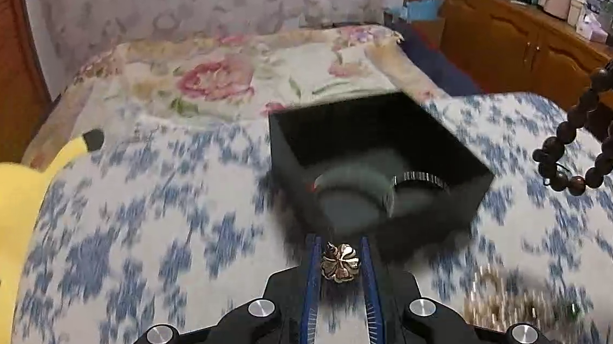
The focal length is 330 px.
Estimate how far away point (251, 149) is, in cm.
30.9
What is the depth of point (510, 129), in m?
0.381
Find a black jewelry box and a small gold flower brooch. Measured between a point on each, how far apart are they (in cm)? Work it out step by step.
Black jewelry box: pixel (456, 197), depth ≈ 20.9 cm
Small gold flower brooch: pixel (340, 263), depth ≈ 12.5 cm
Offset across the image ≈ 7.8 cm
Depth offset = 20.9 - 12.5 = 8.4 cm
Distance = √(offset across the image² + depth offset²) = √(7.8² + 8.4²) = 11.5 cm
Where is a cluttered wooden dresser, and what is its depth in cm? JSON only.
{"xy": [531, 37], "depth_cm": 130.0}
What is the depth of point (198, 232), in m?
0.231
